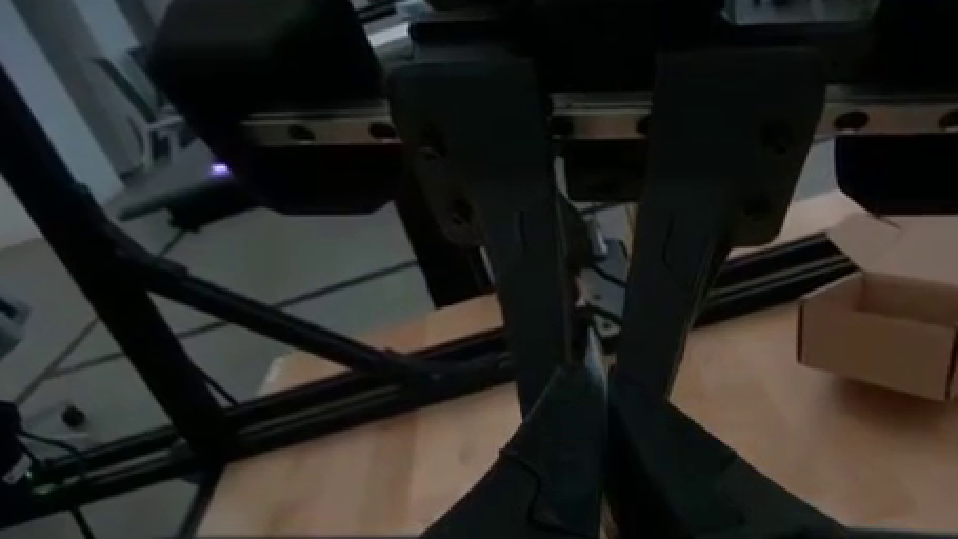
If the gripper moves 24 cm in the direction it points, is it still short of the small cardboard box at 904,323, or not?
Yes.
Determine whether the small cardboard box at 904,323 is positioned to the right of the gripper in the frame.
Yes.
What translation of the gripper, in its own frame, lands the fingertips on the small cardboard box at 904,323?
Right by 23.5 cm, then down by 12.3 cm, then forward by 30.9 cm.
